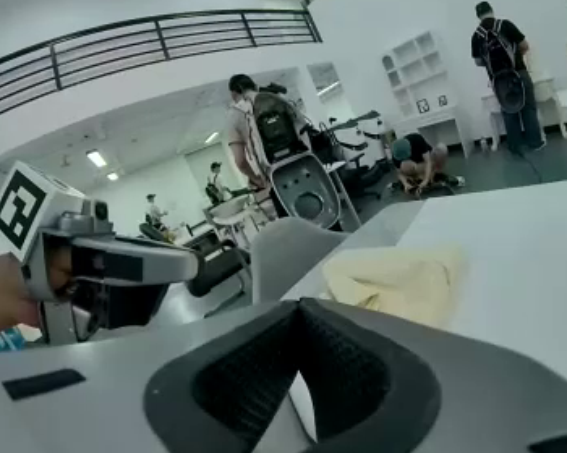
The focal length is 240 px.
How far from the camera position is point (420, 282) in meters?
0.411

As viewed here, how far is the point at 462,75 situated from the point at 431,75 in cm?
47.0

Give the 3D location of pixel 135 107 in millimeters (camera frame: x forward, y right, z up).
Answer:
(2813, -2057, 1532)

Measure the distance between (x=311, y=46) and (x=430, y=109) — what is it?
2626 millimetres

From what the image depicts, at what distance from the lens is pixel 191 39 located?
299.5 centimetres

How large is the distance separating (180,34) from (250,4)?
69.18 inches

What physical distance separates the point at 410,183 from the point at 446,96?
187.5 cm

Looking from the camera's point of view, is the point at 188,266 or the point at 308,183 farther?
the point at 308,183

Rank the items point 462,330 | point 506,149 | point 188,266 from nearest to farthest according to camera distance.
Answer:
point 188,266 → point 462,330 → point 506,149

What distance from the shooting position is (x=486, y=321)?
0.945 feet

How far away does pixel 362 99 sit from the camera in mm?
4088

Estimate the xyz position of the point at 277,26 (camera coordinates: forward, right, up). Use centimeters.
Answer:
(370.8, -16.8, 378.2)

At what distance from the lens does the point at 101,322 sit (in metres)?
0.223

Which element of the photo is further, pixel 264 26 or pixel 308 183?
pixel 264 26

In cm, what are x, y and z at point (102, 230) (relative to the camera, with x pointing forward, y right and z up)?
(22.9, -18.8, -1.1)

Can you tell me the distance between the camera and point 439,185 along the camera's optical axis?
2174mm

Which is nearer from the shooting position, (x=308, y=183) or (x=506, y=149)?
(x=308, y=183)

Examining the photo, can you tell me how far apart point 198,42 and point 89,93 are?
179.4cm

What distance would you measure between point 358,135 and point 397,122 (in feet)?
2.865

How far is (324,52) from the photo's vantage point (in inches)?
165.11

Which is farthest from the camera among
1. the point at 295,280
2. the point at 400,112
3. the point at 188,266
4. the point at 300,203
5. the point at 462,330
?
the point at 400,112

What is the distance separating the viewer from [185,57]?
2.885 metres

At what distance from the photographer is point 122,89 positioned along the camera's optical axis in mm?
2531
